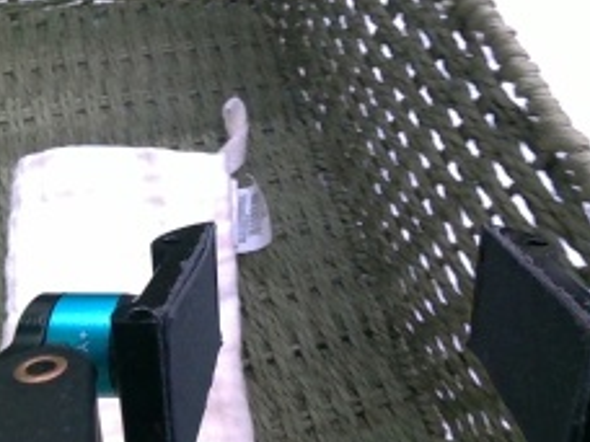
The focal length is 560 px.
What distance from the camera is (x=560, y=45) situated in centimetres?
33.8

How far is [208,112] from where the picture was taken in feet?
0.838

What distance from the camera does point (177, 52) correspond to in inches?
10.55

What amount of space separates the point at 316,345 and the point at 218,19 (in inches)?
6.61

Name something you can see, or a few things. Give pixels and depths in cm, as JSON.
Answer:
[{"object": "woven wall", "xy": [417, 189], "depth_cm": 18.7}, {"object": "cloth", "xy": [120, 228], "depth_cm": 19.8}]

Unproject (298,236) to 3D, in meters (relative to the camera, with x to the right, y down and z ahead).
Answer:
(0.002, 0.007, 0.237)

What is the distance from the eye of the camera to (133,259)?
195 mm

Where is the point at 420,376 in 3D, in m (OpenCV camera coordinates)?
(0.047, 0.059, 0.211)

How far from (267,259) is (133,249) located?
56 millimetres

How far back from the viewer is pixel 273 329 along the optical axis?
0.214 m

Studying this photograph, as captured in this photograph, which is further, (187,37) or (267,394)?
(187,37)

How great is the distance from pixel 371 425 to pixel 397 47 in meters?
0.131

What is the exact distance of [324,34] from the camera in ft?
0.741

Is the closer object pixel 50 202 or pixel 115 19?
pixel 50 202

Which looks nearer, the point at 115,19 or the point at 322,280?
the point at 322,280

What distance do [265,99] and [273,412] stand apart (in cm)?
14.2

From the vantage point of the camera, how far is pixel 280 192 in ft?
0.807

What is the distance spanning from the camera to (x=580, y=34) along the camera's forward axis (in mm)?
347
